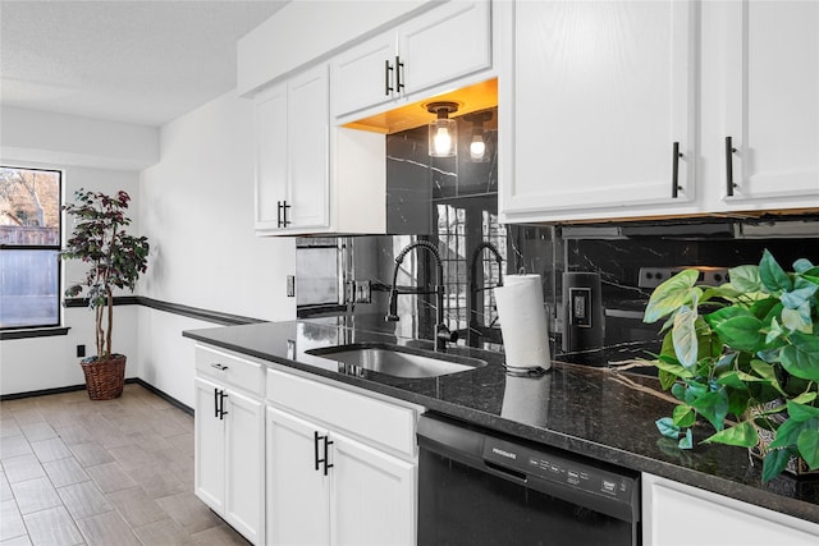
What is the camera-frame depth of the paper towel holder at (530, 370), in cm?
177.7
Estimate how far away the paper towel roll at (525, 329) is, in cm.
176.0
